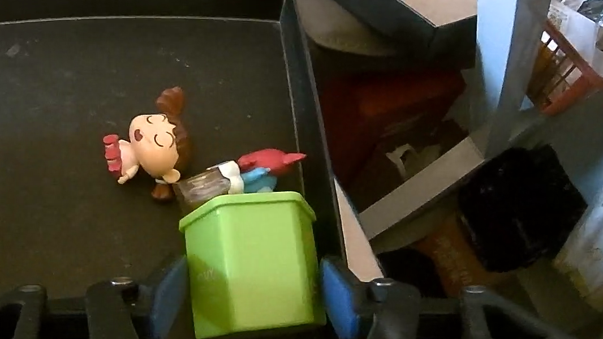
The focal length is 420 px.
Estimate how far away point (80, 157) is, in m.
0.204
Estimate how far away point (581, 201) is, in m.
0.475
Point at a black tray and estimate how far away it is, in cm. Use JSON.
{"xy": [1, 88], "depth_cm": 22.3}
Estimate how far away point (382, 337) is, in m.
0.070
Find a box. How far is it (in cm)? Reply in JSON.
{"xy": [236, 228], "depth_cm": 13.0}
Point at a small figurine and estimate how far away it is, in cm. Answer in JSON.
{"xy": [158, 146], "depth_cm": 18.2}
